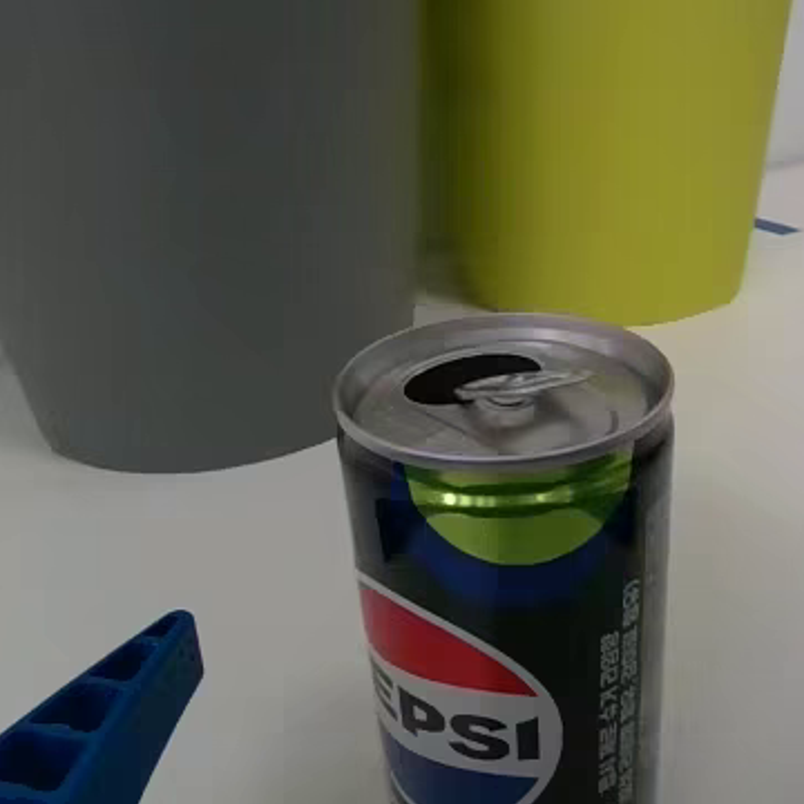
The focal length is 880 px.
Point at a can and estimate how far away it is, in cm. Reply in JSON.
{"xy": [505, 619], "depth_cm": 12.4}
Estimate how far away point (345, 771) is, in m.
0.196
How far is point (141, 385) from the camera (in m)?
0.308
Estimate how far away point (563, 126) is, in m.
0.390
